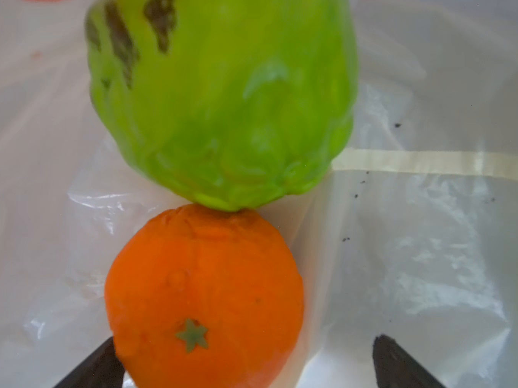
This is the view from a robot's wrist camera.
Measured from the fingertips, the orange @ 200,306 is 32 millimeters away.
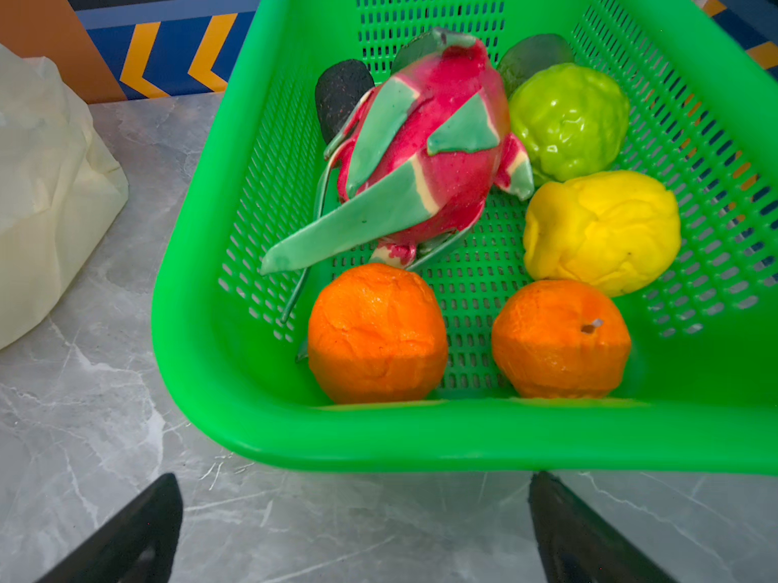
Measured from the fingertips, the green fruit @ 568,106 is 205 millimeters away.
